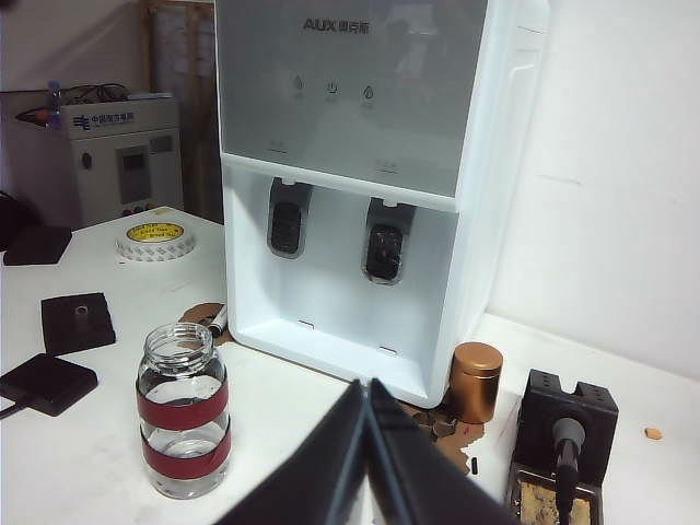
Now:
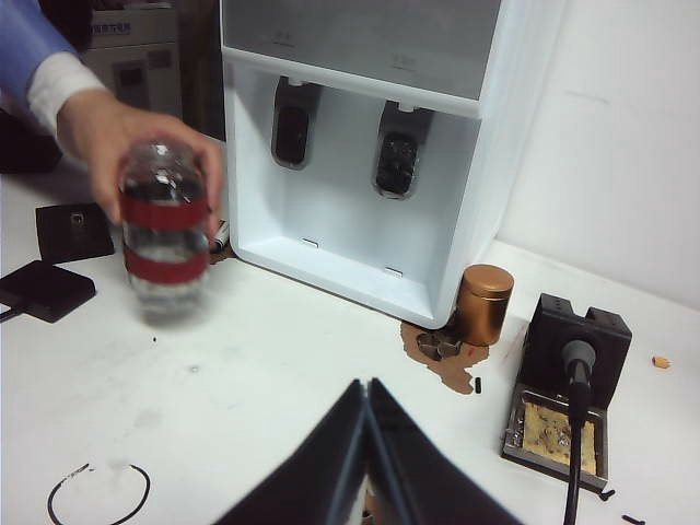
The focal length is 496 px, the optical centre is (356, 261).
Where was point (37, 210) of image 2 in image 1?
[42, 302]
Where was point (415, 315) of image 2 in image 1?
[408, 394]
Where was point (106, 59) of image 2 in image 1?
[110, 146]
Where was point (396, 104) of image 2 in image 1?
[380, 200]
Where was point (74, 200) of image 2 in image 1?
[80, 291]
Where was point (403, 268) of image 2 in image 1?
[395, 347]
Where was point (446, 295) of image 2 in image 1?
[439, 374]
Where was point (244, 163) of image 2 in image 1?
[241, 253]
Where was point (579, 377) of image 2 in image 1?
[566, 459]
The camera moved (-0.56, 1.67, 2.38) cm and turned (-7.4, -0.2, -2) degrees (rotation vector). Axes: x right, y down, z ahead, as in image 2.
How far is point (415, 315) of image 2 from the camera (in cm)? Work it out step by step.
Same point in image 1: (408, 394)
Lens distortion: small
Without the rotation = (408, 394) rotated by (7.4, 0.2, 2) degrees = (405, 329)
Shift in y = 329 - 315 = 14 px
Pixels from centre = 329 - 261 = 68 px
Depth = (focal length × move down - pixels from centre × move ahead) / shift = (496 × 1.67 - 68 × 2.38) / 14 = (828.32 - 161.84) / 14 = 666.48 / 14 = 47.6 cm
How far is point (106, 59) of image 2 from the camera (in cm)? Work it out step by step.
Same point in image 1: (110, 146)
Lens distortion: small
Without the rotation = (110, 146) rotated by (7.4, 0.2, 2) degrees = (108, 67)
Shift in y = 67 - 59 = 8 px, too small to triangulate
Depth by eye ≈ 167.5 cm
